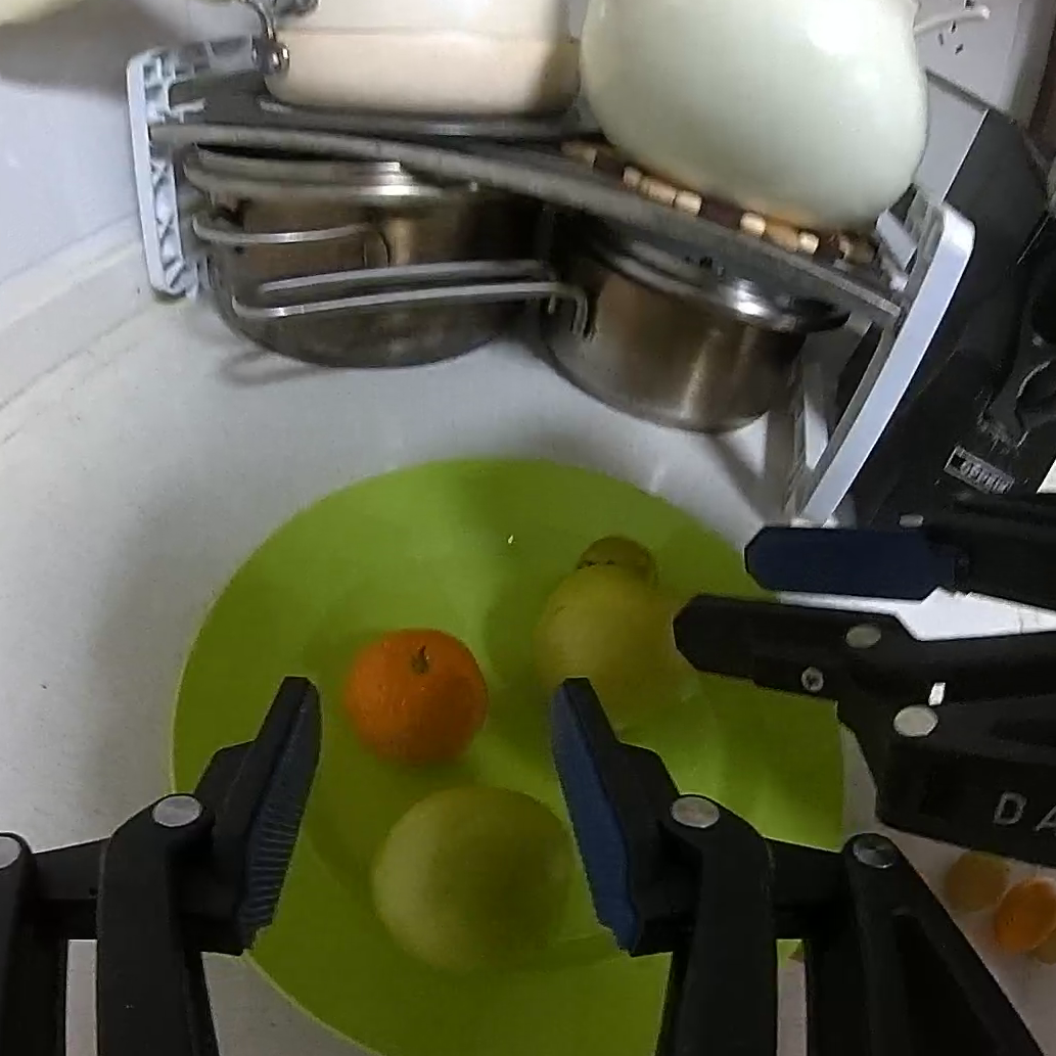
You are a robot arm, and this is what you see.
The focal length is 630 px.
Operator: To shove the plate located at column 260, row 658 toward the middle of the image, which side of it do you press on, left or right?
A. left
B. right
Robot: A
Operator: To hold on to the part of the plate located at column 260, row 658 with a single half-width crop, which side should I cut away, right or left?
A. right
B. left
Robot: A
